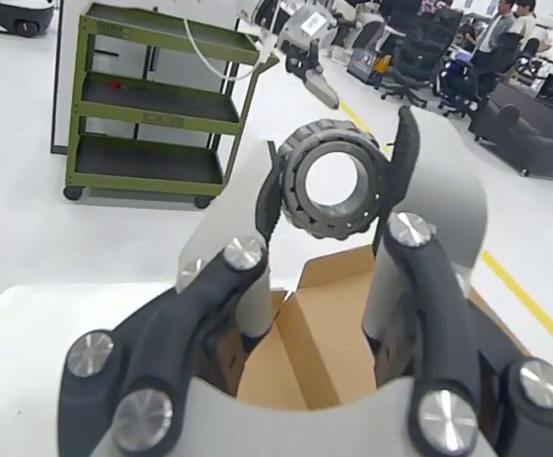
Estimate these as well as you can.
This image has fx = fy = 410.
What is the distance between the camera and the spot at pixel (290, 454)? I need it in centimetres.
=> about 6.2 centimetres
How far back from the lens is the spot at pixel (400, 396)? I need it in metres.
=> about 0.067 metres
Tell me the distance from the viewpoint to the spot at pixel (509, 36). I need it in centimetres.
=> about 311.1 centimetres
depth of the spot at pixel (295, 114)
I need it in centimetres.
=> about 287.6 centimetres
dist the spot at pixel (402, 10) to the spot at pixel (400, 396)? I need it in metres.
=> about 4.208 metres
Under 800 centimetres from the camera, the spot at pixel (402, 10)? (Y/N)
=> Y
